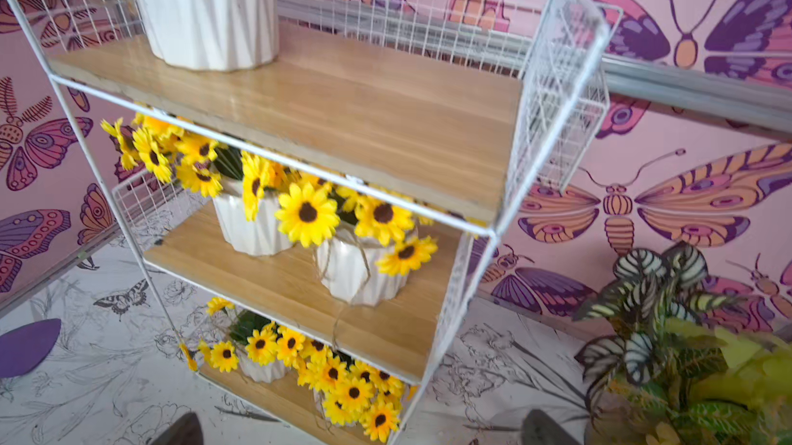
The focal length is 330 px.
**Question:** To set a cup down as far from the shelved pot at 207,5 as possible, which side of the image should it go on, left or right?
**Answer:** right

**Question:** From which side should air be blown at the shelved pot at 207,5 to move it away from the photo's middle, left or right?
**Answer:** right

